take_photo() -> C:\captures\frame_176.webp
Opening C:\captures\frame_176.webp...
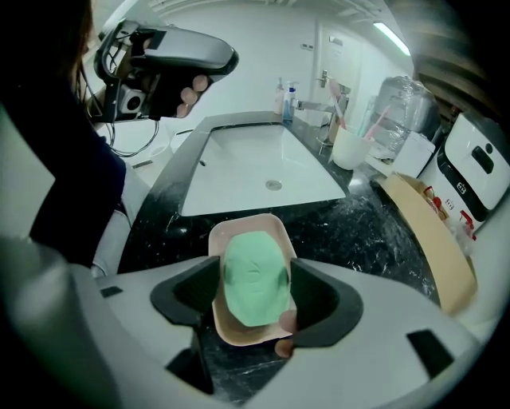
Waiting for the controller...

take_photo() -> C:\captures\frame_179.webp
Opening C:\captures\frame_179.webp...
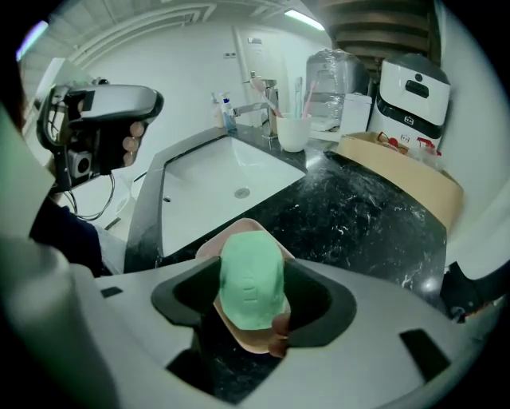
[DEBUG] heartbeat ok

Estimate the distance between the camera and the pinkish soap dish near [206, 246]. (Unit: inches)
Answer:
5.1
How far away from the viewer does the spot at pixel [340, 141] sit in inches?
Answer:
16.3
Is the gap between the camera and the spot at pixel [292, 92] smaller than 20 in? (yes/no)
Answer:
Yes.
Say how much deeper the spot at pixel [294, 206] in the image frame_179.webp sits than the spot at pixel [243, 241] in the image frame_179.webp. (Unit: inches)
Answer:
2.8
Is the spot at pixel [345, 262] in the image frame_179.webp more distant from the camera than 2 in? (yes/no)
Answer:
Yes.
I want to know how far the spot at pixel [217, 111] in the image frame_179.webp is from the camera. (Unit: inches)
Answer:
20.9
